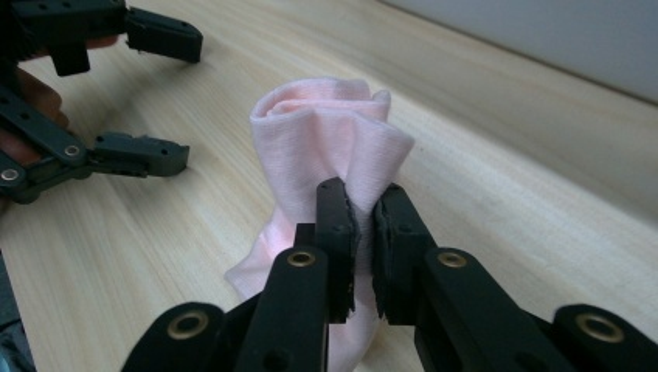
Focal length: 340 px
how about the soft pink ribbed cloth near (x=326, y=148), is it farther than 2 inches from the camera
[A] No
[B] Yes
B

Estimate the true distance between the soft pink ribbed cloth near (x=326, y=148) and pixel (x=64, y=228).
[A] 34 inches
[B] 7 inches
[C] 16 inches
B

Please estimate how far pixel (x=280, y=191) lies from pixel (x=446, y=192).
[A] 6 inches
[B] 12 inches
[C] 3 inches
C

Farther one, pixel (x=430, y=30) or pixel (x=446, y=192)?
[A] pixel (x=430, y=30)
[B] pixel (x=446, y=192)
A

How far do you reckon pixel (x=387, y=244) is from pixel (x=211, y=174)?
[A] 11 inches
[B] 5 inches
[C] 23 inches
B

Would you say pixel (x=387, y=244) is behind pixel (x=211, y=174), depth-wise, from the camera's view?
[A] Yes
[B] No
B

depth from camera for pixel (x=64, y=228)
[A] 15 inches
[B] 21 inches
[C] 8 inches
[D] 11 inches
C

